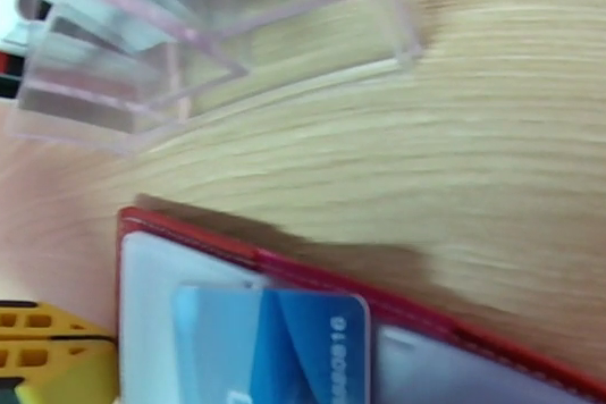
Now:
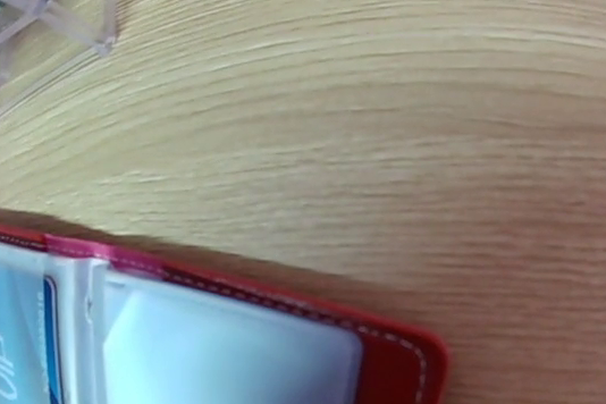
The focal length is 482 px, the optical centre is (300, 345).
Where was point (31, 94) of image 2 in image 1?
[264, 99]
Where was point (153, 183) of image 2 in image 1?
[494, 270]
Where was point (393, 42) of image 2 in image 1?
out of view
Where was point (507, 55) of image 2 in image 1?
out of view
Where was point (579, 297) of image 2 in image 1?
out of view
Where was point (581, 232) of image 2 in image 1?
out of view
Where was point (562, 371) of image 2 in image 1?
out of view
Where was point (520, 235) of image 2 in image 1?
out of view
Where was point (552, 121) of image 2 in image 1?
out of view
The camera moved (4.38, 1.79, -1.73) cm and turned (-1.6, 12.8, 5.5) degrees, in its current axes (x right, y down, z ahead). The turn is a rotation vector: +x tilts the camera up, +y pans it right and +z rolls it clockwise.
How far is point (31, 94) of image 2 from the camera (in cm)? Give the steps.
Match in image 1: (264, 99)
Lens distortion: too large to triangulate
Estimated depth ≈ 10.5 cm
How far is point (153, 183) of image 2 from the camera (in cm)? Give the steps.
Match in image 1: (494, 270)
Lens distortion: too large to triangulate
Estimated depth ≈ 9.3 cm
